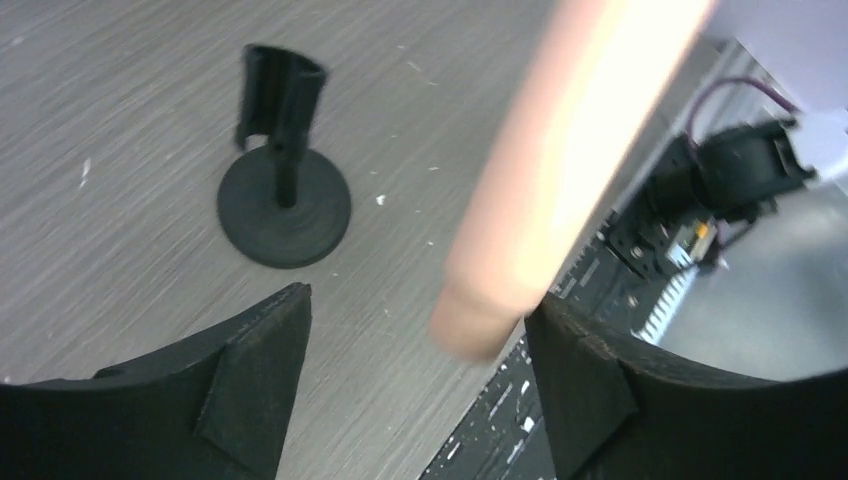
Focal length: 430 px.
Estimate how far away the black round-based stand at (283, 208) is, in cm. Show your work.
Actual size ≈ 10.9 cm
Opposite edges: (218, 204), (350, 213)
Size in pixels = √((350 − 218)² + (213 − 204)²) = 132 px
Depth = focal length × actual size / size in pixels = 430 × 10.9 / 132 = 35.5 cm
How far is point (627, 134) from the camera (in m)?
0.101
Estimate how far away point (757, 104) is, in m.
0.603
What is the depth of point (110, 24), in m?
0.372
